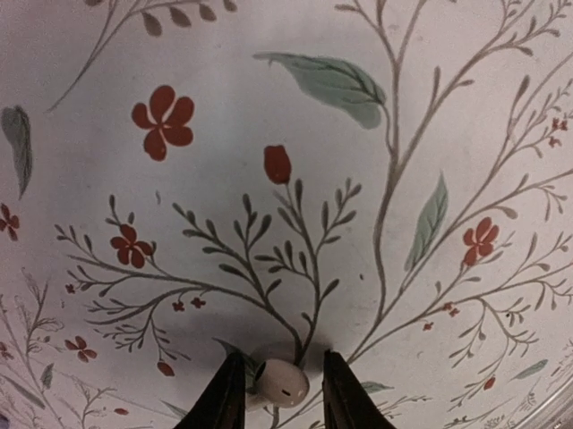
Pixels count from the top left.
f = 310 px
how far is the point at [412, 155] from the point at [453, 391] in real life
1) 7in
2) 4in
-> 2
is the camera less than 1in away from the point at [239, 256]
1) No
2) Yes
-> 1
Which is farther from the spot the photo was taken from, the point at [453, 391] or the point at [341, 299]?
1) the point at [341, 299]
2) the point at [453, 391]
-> 2
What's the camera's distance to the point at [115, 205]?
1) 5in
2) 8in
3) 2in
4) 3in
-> 4
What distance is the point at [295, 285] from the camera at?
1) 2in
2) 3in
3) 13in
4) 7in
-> 2
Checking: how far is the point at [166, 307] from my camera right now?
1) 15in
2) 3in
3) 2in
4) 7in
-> 2
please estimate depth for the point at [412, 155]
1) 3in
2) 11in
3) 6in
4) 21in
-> 1
